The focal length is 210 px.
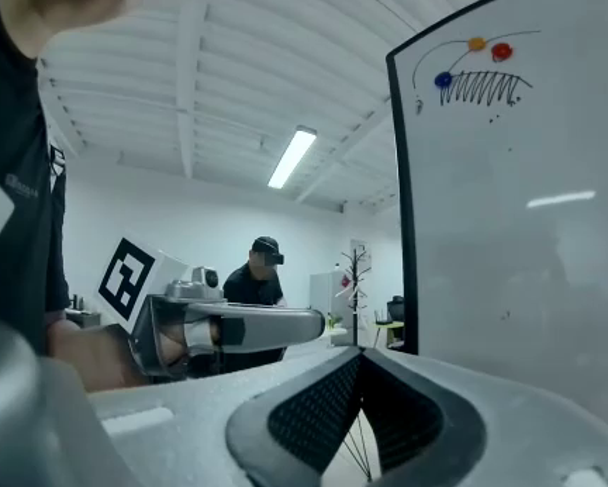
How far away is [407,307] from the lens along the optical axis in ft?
0.79

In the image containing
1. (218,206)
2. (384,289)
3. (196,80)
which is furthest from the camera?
(384,289)

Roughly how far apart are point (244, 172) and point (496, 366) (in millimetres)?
3471

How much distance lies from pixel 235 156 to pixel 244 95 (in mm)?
1076

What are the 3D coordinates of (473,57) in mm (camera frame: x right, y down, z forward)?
(234, -293, 191)

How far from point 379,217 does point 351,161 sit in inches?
73.17

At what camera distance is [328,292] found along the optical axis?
2.91 metres

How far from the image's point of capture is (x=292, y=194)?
362.7 centimetres

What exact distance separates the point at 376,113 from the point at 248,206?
227.4 cm

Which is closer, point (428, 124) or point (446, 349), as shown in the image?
point (446, 349)

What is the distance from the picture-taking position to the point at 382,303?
11.839ft

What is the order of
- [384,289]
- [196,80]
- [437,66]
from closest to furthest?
[437,66] → [196,80] → [384,289]

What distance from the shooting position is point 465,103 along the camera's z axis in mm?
204

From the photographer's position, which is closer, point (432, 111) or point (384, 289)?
point (432, 111)

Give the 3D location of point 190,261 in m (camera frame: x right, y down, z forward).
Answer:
(-1.559, 0.235, 2.907)

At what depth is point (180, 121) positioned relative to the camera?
1.95 meters

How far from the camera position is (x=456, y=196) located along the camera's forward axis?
208mm

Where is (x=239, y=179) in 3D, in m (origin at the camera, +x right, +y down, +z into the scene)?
(-1.035, -0.997, 3.375)

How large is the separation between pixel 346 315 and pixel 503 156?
101.05 inches

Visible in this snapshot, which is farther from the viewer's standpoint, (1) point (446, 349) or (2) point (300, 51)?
(2) point (300, 51)

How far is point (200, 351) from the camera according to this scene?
0.515 ft

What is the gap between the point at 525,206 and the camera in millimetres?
138

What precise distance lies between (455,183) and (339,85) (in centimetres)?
191.2
